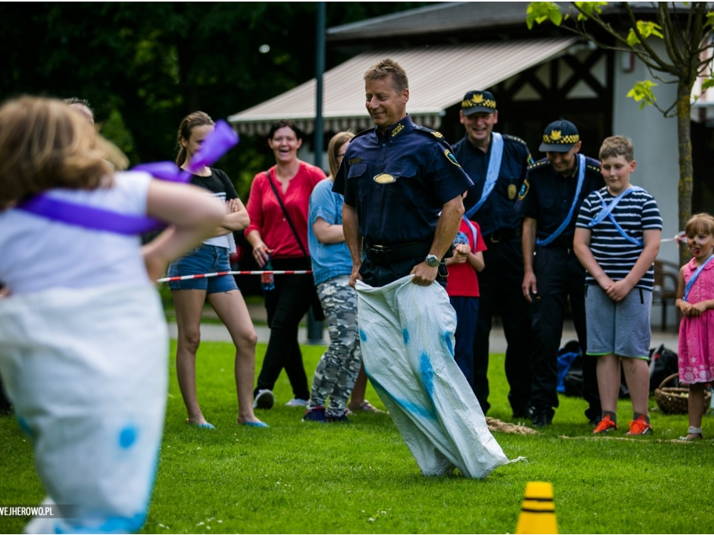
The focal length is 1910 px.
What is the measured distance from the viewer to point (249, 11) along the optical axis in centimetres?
4326

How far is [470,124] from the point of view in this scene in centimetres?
1646

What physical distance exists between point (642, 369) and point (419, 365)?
16.4 feet

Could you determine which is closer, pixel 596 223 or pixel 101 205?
pixel 101 205

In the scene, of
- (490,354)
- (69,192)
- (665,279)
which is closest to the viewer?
(69,192)

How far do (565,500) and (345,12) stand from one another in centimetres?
3904

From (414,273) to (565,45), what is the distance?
2320 centimetres

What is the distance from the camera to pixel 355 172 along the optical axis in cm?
1155

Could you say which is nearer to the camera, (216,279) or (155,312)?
(155,312)

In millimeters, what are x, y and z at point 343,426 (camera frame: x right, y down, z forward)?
(-108, 1284, 15465)

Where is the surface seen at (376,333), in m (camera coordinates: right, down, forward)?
(0.11, 0.38, 11.16)

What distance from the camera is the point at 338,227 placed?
623 inches

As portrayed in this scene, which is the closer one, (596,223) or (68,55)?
(596,223)

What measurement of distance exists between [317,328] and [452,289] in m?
13.3

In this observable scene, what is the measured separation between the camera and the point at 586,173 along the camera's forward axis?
1658 cm

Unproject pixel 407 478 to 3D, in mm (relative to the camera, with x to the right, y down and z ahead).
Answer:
(298, 1256, 11371)

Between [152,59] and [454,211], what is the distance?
41.1 m

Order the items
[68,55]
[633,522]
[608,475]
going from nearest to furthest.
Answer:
1. [633,522]
2. [608,475]
3. [68,55]

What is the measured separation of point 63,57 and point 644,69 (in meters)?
13.2

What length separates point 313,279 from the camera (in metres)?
16.7

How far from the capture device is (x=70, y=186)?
641cm

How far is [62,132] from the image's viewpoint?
6.38 meters

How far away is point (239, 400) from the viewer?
51.1 feet
